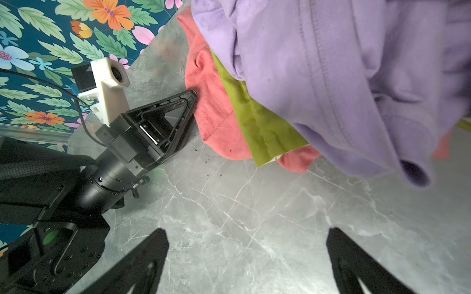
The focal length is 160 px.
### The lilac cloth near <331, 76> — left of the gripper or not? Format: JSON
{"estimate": false}

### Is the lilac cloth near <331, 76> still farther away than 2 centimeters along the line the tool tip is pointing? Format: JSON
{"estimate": true}

